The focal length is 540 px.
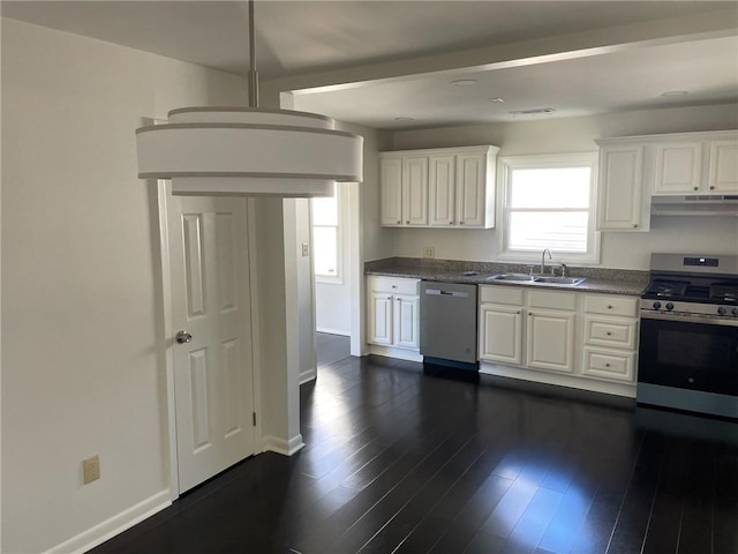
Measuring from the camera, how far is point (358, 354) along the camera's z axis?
5.82 m

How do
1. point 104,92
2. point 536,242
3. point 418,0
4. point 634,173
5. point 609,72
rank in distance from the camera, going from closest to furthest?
1. point 418,0
2. point 104,92
3. point 609,72
4. point 634,173
5. point 536,242

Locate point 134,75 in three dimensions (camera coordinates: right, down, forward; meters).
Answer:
(-1.16, -1.00, 2.70)

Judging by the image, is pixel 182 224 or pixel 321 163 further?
pixel 182 224

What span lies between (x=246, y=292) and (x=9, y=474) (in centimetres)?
155

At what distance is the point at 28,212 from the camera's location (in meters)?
2.31

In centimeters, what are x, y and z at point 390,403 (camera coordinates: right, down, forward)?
(17, 103, 444)

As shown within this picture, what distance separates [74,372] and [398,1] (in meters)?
2.14

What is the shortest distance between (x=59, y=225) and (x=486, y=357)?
380 centimetres

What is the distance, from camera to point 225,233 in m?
3.27

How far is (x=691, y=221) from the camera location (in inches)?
183

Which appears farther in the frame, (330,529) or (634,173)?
(634,173)

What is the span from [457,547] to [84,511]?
178 cm

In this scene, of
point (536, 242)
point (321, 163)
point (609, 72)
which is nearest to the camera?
point (321, 163)

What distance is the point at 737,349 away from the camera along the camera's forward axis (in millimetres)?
3959

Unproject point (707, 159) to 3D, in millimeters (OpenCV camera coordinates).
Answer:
(2647, -915, 4258)

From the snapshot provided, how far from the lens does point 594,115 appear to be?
195 inches

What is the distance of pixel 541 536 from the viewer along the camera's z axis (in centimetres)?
264

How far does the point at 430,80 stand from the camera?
3412 mm

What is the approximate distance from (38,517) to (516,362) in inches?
150

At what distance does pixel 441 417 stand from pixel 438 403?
296mm

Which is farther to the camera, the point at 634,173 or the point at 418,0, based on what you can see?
the point at 634,173

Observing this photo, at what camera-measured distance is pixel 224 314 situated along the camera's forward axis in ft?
10.8
